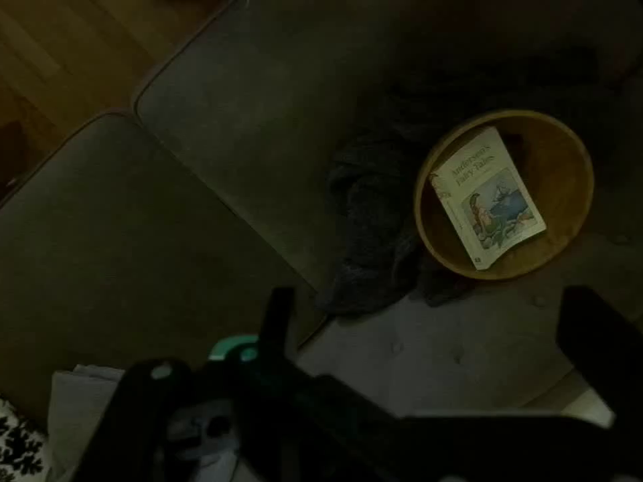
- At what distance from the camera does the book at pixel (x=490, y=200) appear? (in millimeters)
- About 793 mm from the camera.
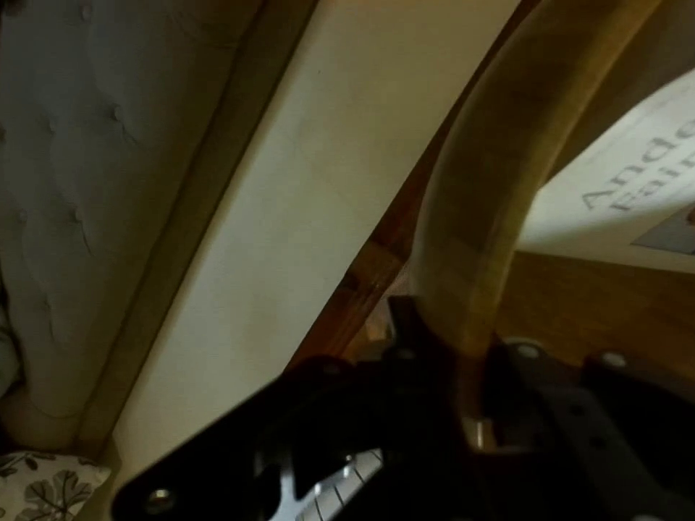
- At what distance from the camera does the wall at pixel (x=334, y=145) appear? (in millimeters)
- About 626 mm from the camera.
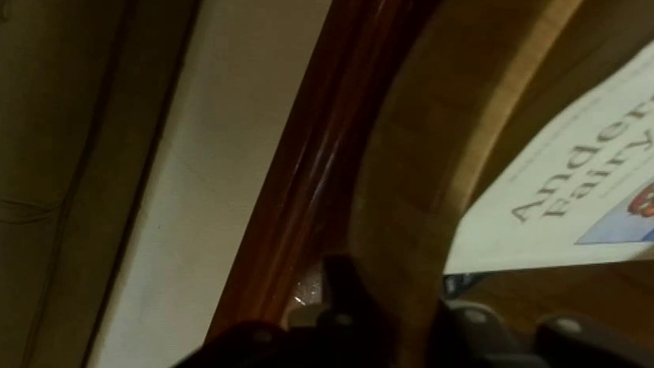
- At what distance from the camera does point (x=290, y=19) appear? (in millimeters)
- About 488 mm from the camera.
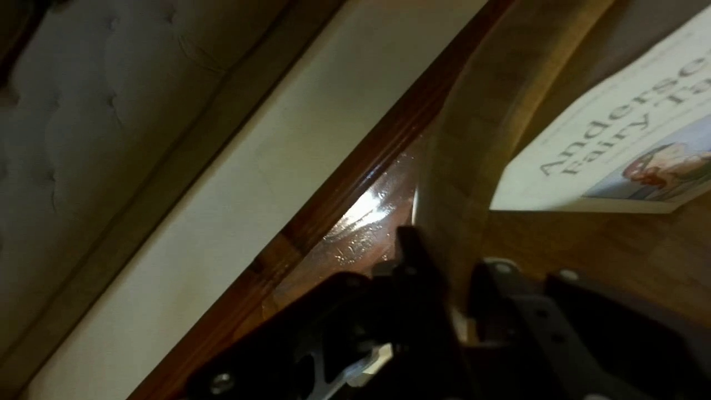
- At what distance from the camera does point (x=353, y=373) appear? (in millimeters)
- About 117 mm from the camera.
